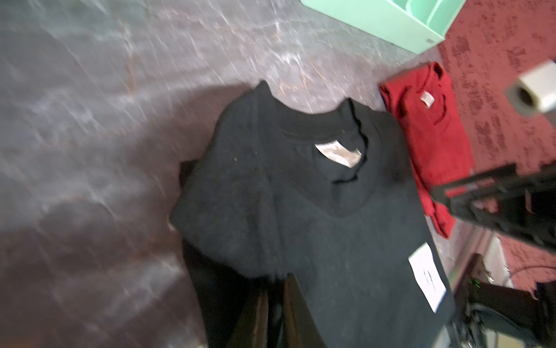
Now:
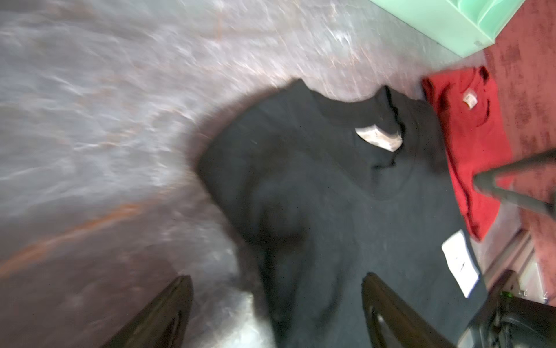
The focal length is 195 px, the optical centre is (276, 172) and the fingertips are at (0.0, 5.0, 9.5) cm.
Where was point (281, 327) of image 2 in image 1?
out of view
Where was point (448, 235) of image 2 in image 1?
[415, 247]
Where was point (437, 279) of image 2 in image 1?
[404, 295]
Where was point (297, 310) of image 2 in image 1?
out of view
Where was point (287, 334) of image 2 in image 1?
out of view
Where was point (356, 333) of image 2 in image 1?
out of view
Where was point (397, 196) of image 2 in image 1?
[360, 211]
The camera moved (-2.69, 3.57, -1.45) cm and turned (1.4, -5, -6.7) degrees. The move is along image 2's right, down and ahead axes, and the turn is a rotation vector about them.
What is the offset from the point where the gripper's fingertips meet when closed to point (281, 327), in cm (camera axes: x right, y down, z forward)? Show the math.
Same point in image 1: out of view, so can't triangulate
Estimated depth ≈ 12.0 cm
Right of the camera ≈ 0.3 cm
Down from the camera ≈ 8.9 cm
Offset = (right, down, depth) − fingertips = (0.3, 8.9, 12.0) − (0.0, 5.0, 9.5) = (0.3, 3.9, 2.5) cm
If I closed now, would that point be between the fingertips? no
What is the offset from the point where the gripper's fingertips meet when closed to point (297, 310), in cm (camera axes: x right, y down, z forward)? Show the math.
Same point in image 1: out of view, so can't triangulate
Estimated depth ≈ 12.2 cm
Right of the camera ≈ 1.3 cm
Down from the camera ≈ 8.1 cm
Offset = (right, down, depth) − fingertips = (1.3, 8.1, 12.2) − (0.0, 5.0, 9.5) = (1.3, 3.1, 2.7) cm
If I closed now, would that point be between the fingertips? no
